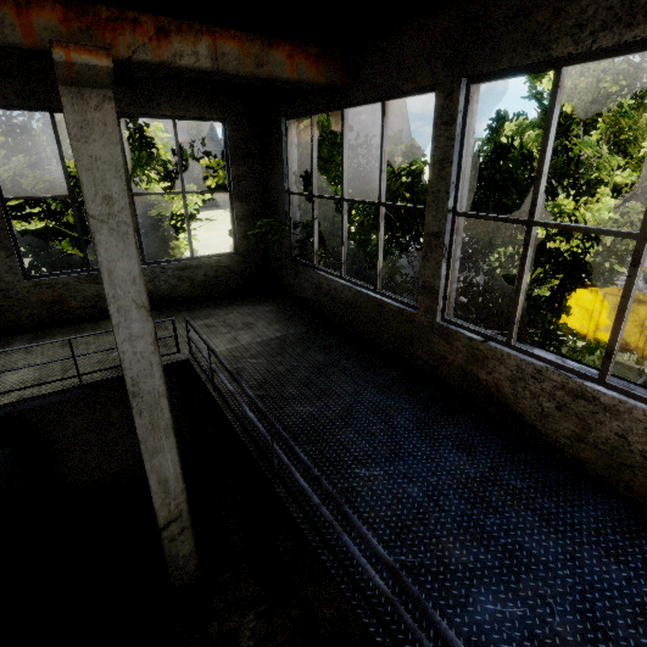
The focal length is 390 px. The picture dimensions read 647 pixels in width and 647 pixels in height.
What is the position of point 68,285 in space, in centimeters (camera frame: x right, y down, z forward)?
(-450, -67, 708)

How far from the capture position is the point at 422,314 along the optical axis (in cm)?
504

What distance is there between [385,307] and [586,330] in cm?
1521

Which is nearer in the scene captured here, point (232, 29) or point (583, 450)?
point (583, 450)

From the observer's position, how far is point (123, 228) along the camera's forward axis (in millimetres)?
4579

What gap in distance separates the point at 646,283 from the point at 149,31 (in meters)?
19.0

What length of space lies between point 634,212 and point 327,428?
945 centimetres

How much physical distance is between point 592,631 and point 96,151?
5869mm

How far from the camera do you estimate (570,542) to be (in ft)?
9.85

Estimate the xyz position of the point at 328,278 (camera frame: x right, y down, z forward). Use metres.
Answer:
(0.10, -0.80, 6.86)

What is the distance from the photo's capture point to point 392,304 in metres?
5.50

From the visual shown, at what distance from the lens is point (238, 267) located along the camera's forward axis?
8615mm

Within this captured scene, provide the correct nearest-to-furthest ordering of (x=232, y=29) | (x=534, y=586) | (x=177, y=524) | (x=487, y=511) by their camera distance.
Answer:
(x=534, y=586) → (x=487, y=511) → (x=232, y=29) → (x=177, y=524)

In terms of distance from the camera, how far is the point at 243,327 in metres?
7.15

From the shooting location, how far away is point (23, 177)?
33.4 ft

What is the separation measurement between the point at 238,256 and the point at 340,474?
19.6 feet

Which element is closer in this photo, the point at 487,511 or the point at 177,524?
the point at 487,511

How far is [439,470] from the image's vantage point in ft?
12.3

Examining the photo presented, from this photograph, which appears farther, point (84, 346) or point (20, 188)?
point (20, 188)

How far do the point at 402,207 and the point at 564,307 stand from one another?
3.74 m

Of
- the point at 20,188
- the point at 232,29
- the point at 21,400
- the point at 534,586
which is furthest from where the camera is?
the point at 20,188

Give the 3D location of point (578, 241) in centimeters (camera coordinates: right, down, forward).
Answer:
(551, -176, 820)

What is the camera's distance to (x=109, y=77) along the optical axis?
3905 mm
